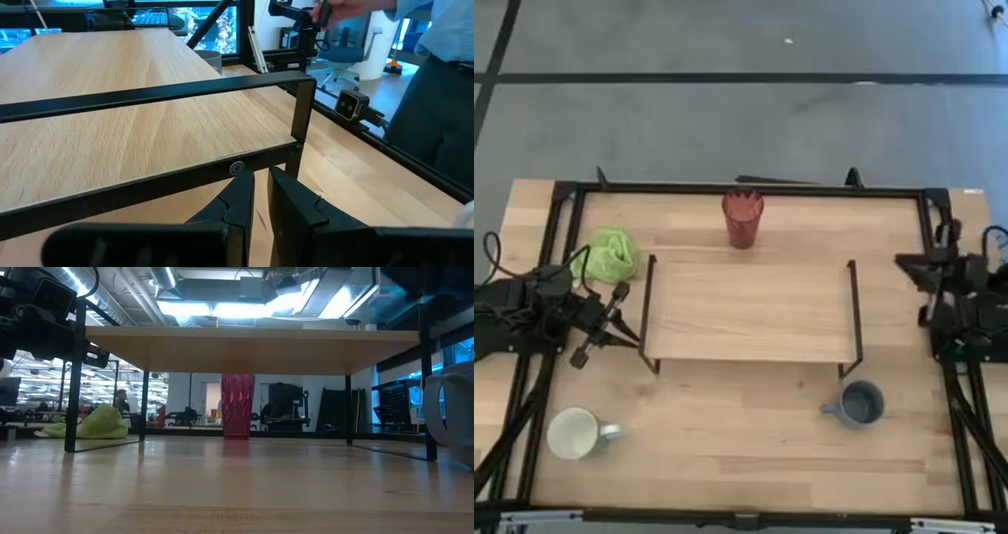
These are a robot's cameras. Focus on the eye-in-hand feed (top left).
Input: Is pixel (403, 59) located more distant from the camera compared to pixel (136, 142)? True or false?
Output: true
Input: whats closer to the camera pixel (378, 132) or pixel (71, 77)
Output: pixel (71, 77)
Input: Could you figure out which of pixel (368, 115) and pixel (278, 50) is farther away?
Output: pixel (278, 50)
